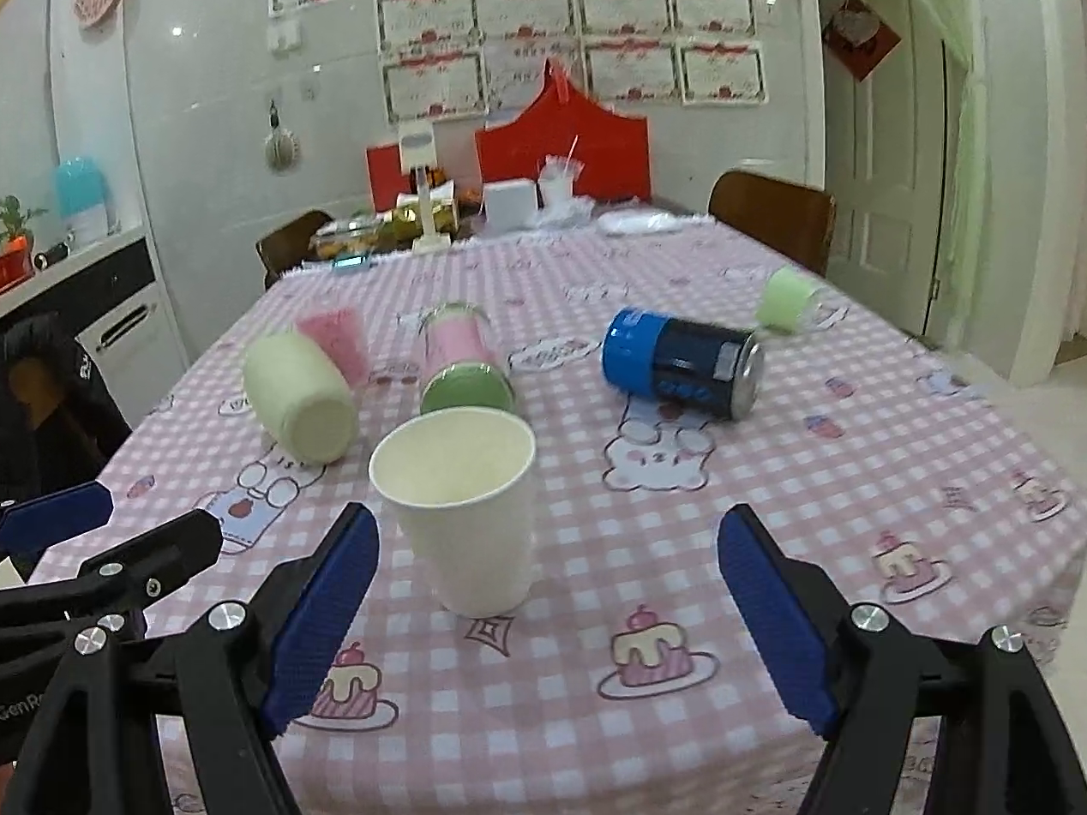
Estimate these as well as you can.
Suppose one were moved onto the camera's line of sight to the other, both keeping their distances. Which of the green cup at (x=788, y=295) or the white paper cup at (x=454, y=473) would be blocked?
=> The green cup
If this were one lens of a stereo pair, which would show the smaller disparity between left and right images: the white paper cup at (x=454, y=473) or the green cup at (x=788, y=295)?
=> The green cup
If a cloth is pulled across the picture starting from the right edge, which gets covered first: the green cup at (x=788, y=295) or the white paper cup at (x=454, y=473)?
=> The green cup
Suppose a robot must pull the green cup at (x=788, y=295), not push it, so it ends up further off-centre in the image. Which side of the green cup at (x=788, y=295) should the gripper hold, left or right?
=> Right
